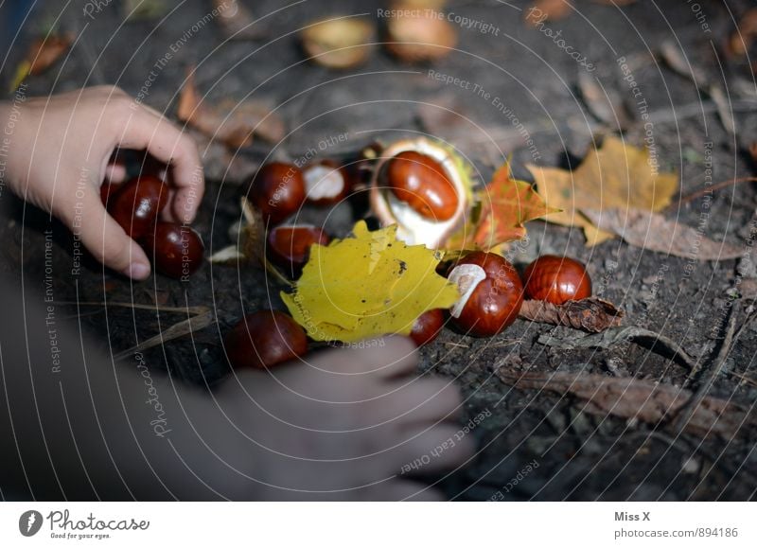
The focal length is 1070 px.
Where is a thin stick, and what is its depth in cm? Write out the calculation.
Pixel: (138, 307)
Edges: (51, 303), (208, 310)
Apparent size = sqrt((208 - 51)^2 + (310 - 303)^2) = 157 px
Real size: about 6.2 cm
Distance from the camera = focal length * real size / apparent size = 1070 * 6.2 / 157 = 42.3 cm
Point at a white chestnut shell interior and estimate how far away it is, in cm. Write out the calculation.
Pixel: (406, 213)
Edges: (403, 140), (431, 248)
Apparent size = sqrt((431 - 403)^2 + (248 - 140)^2) = 112 px
Real size: about 4.5 cm
Distance from the camera = focal length * real size / apparent size = 1070 * 4.5 / 112 = 43.0 cm
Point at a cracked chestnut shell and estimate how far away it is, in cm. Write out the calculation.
Pixel: (421, 191)
Edges: (396, 142), (447, 240)
Apparent size = sqrt((447 - 396)^2 + (240 - 142)^2) = 110 px
Real size: about 4.5 cm
Distance from the camera = focal length * real size / apparent size = 1070 * 4.5 / 110 = 43.8 cm
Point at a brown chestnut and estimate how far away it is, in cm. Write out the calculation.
Pixel: (485, 293)
Edges: (484, 252), (486, 336)
Apparent size = sqrt((486 - 484)^2 + (336 - 252)^2) = 84 px
Real size: about 3.2 cm
Distance from the camera = focal length * real size / apparent size = 1070 * 3.2 / 84 = 40.8 cm
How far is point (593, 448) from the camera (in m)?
0.39
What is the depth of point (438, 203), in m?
0.43
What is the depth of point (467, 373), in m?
0.41
